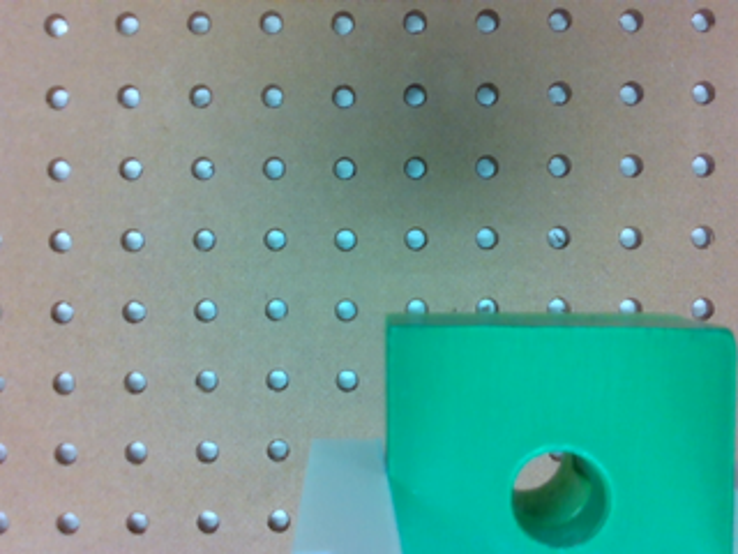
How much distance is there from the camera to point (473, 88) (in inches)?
9.62

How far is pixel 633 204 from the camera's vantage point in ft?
0.806

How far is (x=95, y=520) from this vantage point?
252mm

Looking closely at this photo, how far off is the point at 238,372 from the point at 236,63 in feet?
0.351

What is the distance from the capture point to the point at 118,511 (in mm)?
251

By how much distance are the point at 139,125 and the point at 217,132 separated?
27 millimetres

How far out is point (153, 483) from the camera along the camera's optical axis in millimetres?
251

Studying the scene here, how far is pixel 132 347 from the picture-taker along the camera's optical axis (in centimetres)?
24.9

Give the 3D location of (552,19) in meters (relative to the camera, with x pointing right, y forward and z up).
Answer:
(0.063, 0.246, 0.088)

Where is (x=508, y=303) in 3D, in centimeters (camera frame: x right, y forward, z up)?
(4.8, 24.7, -1.0)

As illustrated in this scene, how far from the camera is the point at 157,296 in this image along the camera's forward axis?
0.248m

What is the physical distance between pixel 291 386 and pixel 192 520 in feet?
0.193

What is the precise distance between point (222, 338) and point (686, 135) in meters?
0.175

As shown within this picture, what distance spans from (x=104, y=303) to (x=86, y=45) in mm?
89

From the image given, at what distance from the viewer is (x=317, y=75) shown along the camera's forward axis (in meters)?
0.244

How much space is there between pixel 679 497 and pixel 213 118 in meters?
0.192

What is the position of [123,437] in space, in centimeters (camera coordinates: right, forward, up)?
(-8.7, 25.0, -5.7)

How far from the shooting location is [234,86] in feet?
0.803
